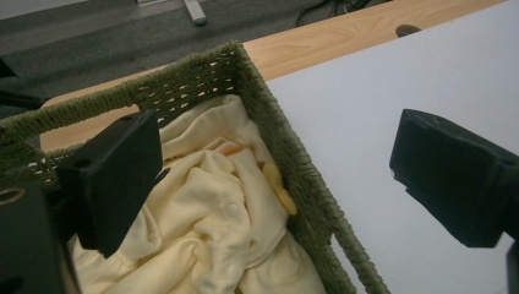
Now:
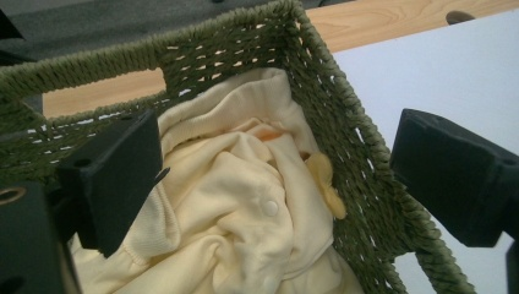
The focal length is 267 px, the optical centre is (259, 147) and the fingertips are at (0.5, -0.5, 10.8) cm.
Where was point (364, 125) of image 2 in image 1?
[289, 138]
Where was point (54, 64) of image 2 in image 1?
[50, 110]
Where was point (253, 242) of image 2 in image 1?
[219, 238]
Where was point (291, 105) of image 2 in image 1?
[248, 124]
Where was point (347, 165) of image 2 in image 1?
[289, 170]
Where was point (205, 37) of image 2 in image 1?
[168, 77]
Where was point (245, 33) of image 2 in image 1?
[201, 71]
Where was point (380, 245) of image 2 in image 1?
[317, 231]
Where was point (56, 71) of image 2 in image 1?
[52, 115]
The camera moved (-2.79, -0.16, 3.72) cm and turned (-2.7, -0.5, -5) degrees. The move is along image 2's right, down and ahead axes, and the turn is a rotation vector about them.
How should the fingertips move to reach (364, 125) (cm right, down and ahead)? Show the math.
Same point in image 1: (289, 138)
Lens distortion: small
Corrected for the turn = (289, 138) rotated by (2.7, 0.5, 5) degrees = (293, 128)
Shift in x = 293 - 364 = -71 px
Pixels from centre = 293 - 259 = 34 px
Depth = (focal length × move right - pixels from centre × move ahead) / shift = (267 × (-2.79) - 34 × 3.72) / (-71) = (-744.93 - 126.48) / (-71) = -871.41 / (-71) = 12.3 cm
Right of the camera = (x - centre x) × depth / focal length = (364 - 259) × 12.3 / 267 = 4.8 cm
Down from the camera = (y - centre y) × depth / focal length = (125 - 147) × 12.3 / 267 = -1.0 cm
From the fingertips = (right, down, depth) - fingertips = (4.8, -1.0, 12.3) - (0.5, -0.5, 10.8) = (4.3, -0.5, 1.5) cm
Between the fingers? no
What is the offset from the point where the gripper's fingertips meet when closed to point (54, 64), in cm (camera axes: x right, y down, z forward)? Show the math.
Same point in image 1: (50, 110)
Lens distortion: small
Corrected for the turn = (50, 110) rotated by (2.7, 0.5, 5) degrees = (56, 79)
Shift in y = 79 - 64 = 15 px
Pixels from centre = 79 - 147 = -68 px
Depth = (focal length × move down - pixels from centre × move ahead) / shift = (267 × (-0.16) - (-68) × 3.72) / 15 = (-42.72 - (-252.96)) / 15 = 210.24 / 15 = 14.0 cm
Right of the camera ≈ -10.9 cm
Down from the camera ≈ -4.4 cm
From the fingertips = (right, down, depth) - fingertips = (-10.9, -4.4, 14.0) - (0.5, -0.5, 10.8) = (-11.4, -3.9, 3.2) cm
Between the fingers? no
